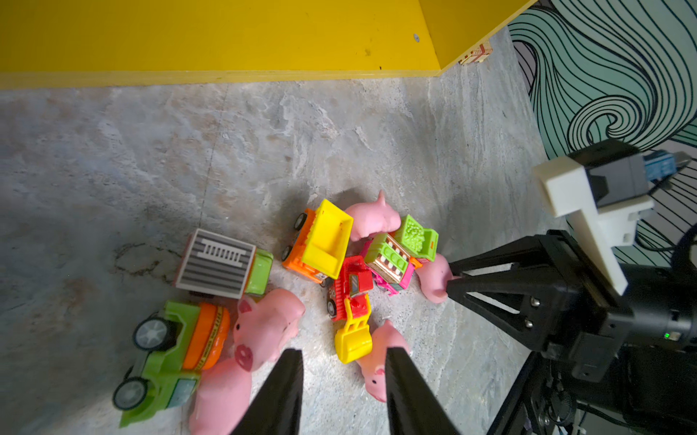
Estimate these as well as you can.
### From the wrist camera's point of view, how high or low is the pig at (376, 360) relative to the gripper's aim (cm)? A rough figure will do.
7 centimetres down.

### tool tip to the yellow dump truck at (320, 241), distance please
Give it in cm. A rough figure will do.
7 centimetres.

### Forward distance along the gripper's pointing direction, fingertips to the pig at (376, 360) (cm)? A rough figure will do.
5 centimetres.

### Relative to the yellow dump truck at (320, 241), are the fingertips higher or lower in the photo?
Lower.

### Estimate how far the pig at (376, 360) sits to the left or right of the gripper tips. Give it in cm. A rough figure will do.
2 centimetres right.

